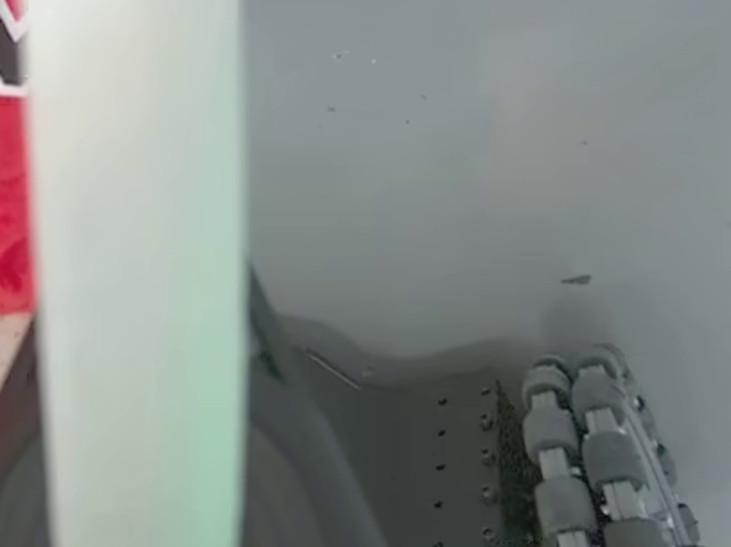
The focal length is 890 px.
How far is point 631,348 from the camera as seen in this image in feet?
1.687

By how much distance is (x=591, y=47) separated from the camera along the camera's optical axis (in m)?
0.432

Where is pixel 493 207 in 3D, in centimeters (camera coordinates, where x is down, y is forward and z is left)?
(-3.5, 47.5, -6.1)

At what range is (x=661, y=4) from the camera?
0.419m

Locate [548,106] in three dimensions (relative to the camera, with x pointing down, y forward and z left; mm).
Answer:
(-80, 448, -83)

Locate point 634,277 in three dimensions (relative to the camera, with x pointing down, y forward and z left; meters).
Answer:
(0.000, 0.491, -0.129)

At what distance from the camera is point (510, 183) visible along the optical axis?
18.44 inches

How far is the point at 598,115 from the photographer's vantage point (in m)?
0.448

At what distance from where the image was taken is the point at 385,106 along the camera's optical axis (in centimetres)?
44.9

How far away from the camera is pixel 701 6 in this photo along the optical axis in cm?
41.9

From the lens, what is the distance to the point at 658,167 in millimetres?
460

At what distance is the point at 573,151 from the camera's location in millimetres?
459
